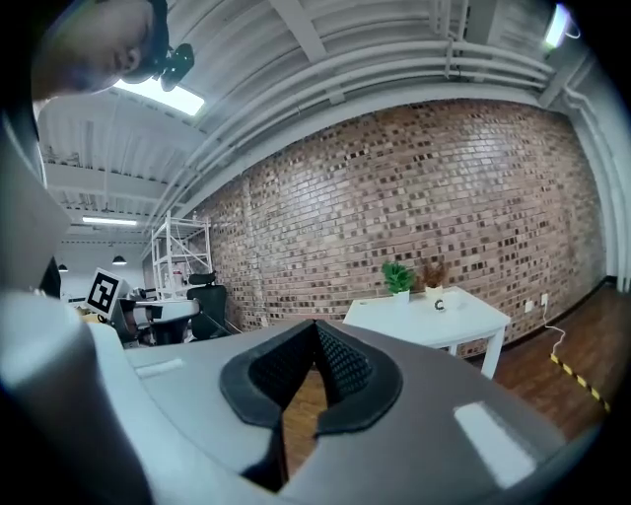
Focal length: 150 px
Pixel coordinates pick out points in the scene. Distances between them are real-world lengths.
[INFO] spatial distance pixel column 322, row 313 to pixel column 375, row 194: 109 cm
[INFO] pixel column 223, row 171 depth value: 182 cm
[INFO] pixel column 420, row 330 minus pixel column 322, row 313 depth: -73 cm
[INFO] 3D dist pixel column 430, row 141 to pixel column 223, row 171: 248 cm
